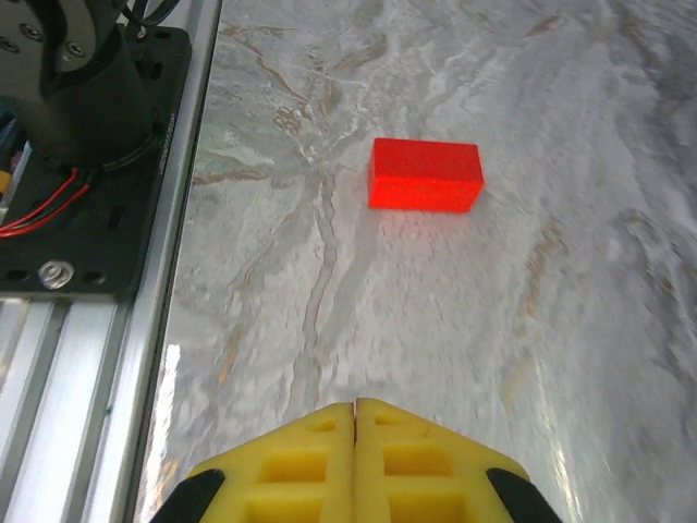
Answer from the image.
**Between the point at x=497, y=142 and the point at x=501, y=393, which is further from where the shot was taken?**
The point at x=497, y=142, I'd say.

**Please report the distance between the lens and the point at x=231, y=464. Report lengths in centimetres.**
Approximately 6.6 centimeters.

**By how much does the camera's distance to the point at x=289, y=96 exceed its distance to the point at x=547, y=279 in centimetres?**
4.3 centimeters.

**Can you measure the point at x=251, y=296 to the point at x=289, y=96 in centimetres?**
Approximately 14.5 centimeters.

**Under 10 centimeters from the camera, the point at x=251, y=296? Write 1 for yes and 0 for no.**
0

